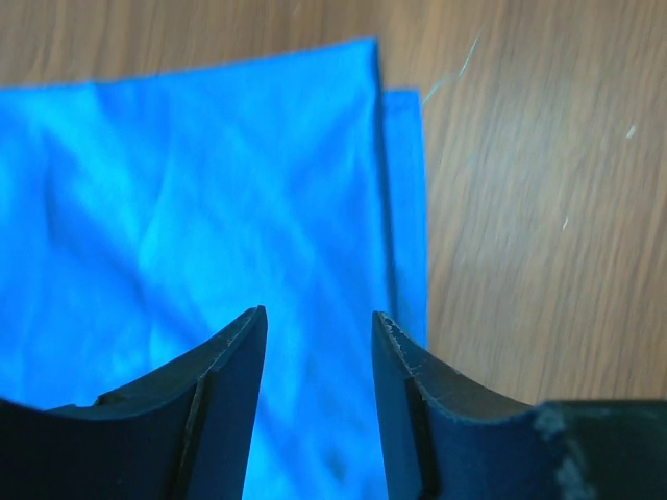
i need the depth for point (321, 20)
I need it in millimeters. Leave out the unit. 200
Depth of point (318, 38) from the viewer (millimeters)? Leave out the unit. 200
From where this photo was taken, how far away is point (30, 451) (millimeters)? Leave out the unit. 39
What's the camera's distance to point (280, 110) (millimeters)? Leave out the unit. 202
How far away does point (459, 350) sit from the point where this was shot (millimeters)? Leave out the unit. 196
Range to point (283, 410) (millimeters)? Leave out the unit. 208
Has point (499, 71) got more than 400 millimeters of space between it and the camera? no
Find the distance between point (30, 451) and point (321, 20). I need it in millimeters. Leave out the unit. 211
